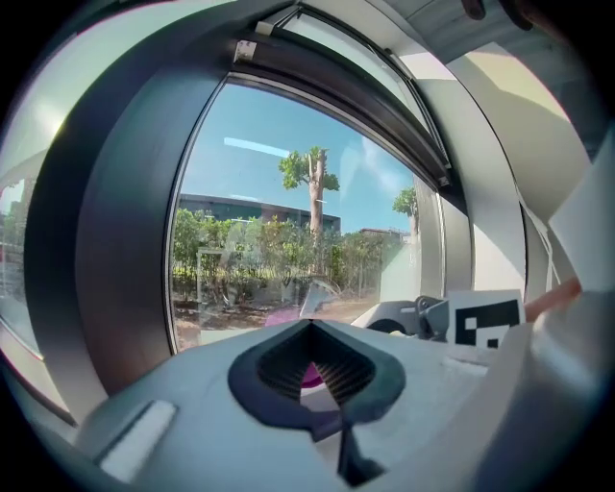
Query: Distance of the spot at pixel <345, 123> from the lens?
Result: 302 millimeters
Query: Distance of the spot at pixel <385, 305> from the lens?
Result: 168 millimeters
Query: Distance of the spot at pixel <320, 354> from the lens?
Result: 90 millimeters
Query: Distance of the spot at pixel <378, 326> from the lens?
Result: 159 millimeters
